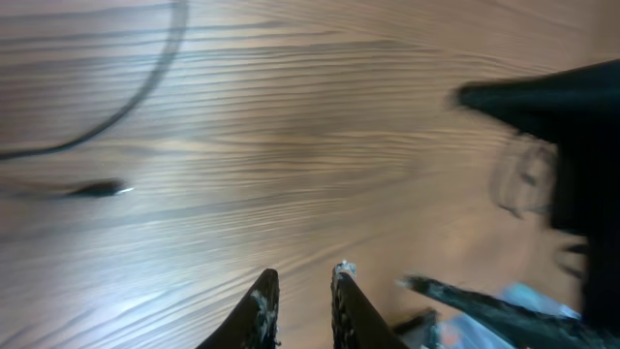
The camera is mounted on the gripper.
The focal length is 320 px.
1. From the camera, how far is point x=52, y=152? Answer in a sentence.
Relative to the camera, point x=52, y=152 sits at a depth of 25.7 centimeters.
2. For the log: distance between point x=487, y=113 and point x=540, y=270? Answer in a sentence.
The Euclidean distance from point x=487, y=113 to point x=540, y=270 measures 89.4 centimeters.
3. Give me the direct distance from point x=463, y=178 to point x=396, y=152. Tell me briefly.
Straight-line distance, point x=463, y=178 to point x=396, y=152: 19.5 centimeters.
4. Which sits in front relative to the camera, point x=463, y=178 or point x=396, y=152? Answer in a sentence.
Point x=463, y=178 and point x=396, y=152 differ in depth, and the closer of them is point x=396, y=152.
5. Let me check the distance from point x=52, y=152 to point x=18, y=239. Tell me briefly.
Straight-line distance, point x=52, y=152 to point x=18, y=239: 7.9 centimeters.
6. Camera-to-point x=540, y=270 range? Answer in a sentence.
The z-distance from the camera to point x=540, y=270 is 83.1 centimeters.
7. Say which is more distant from the camera: point x=18, y=239 or point x=501, y=226. Answer in a sentence.
Between point x=18, y=239 and point x=501, y=226, the greater distance from the camera belongs to point x=501, y=226.
8. Estimate how far from the lens point x=487, y=113 is. Answer in a sentence.
From the viewpoint of this photo, point x=487, y=113 is 16.3 centimeters away.
